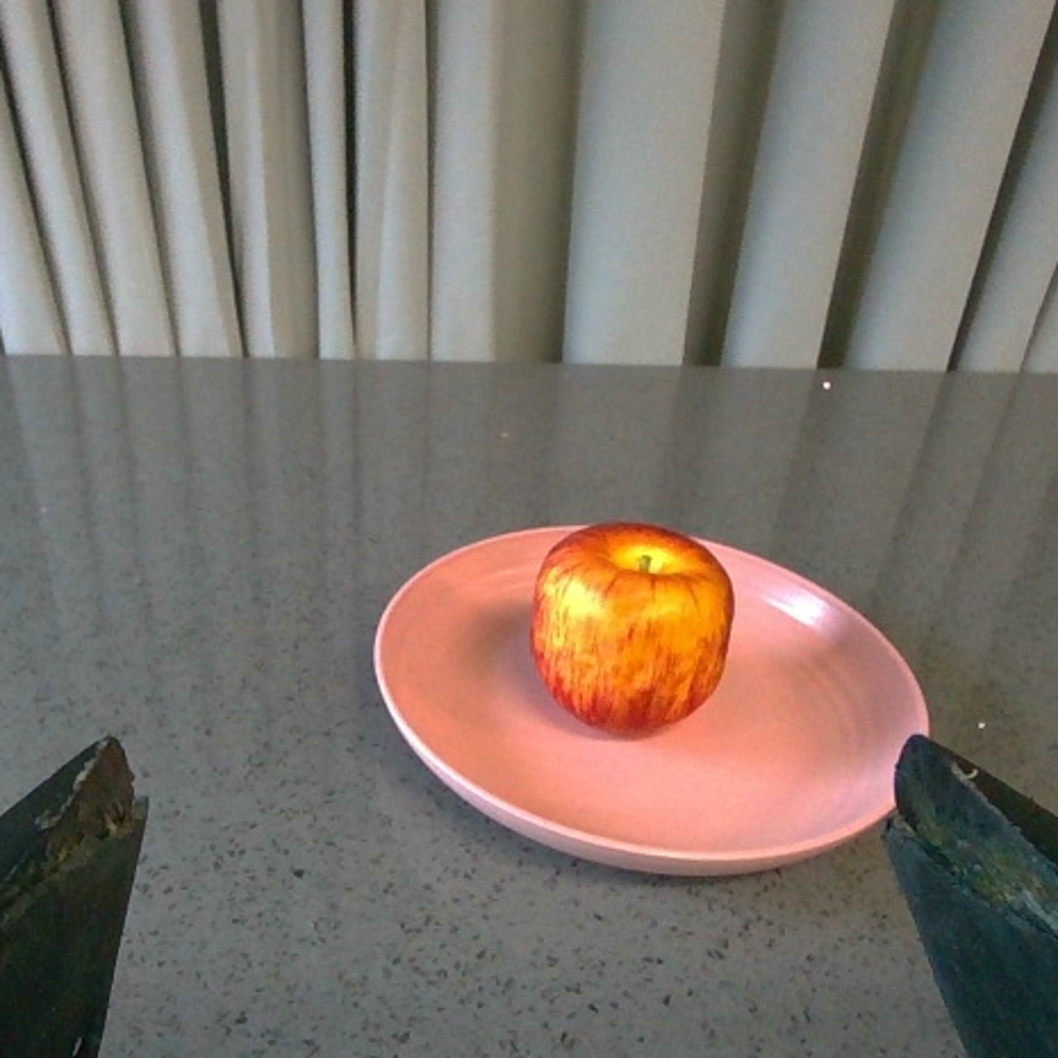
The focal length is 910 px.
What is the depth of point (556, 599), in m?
0.31
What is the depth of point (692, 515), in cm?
49.7
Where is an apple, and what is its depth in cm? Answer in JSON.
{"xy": [631, 597], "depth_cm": 29.5}
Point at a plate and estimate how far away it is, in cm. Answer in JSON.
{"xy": [772, 774], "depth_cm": 31.2}
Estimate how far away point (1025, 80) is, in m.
0.60
